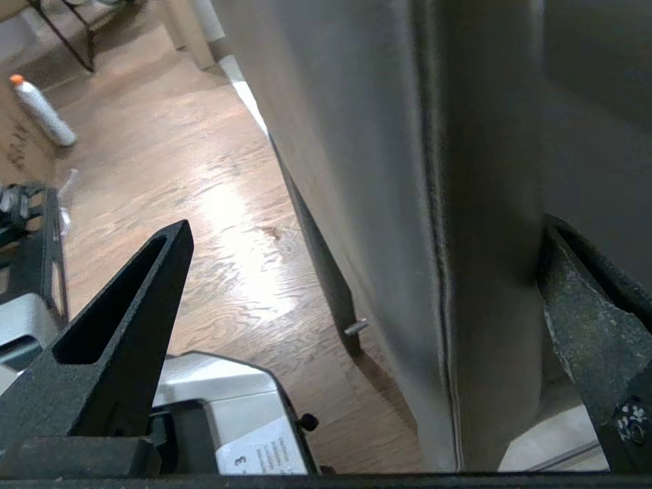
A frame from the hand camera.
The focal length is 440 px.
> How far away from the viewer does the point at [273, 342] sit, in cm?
I'd say 88.3cm.
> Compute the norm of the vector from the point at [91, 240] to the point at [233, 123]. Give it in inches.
I get 22.0in.
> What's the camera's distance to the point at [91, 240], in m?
It's about 1.193m away.
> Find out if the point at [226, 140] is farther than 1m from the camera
Yes
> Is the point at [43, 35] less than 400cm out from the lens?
Yes
